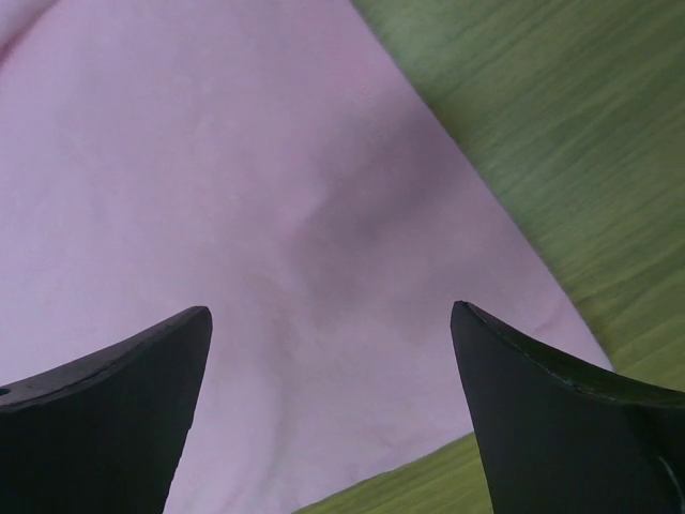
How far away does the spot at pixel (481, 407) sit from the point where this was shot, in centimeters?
11.9 cm.
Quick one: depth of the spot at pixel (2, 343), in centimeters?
24.1 cm.
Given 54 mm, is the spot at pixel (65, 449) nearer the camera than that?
No.
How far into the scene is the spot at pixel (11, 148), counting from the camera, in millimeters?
201 mm.
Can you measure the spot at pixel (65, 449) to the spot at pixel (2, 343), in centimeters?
22.5 cm.
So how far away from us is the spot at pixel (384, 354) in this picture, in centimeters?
21.3 cm.
